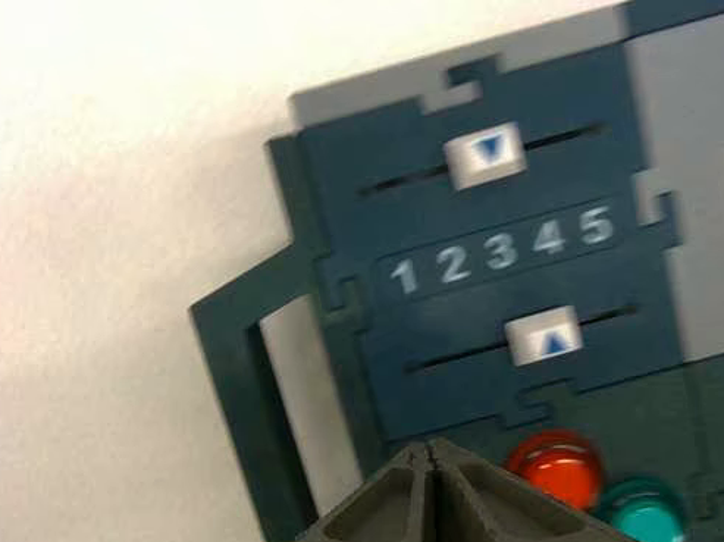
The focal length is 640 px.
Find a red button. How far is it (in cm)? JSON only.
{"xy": [555, 461], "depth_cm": 20.1}
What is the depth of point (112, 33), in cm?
26.5
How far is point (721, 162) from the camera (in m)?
0.194
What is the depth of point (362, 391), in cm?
21.0
